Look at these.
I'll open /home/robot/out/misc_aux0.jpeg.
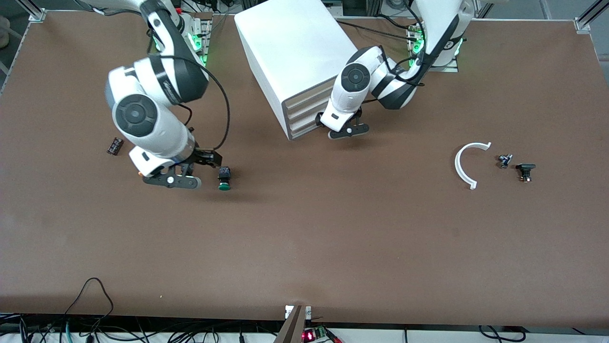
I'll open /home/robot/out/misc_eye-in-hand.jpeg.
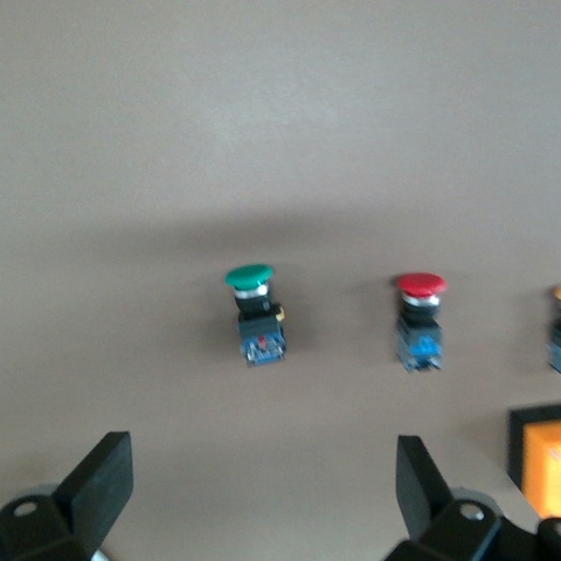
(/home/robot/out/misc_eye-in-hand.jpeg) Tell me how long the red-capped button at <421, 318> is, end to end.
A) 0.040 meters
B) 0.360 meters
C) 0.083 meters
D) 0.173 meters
C)
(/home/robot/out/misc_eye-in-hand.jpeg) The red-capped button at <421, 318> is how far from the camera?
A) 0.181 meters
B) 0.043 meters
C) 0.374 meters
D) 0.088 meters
C)
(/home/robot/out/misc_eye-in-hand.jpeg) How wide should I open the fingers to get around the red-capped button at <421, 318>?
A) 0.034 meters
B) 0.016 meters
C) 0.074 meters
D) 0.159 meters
A)
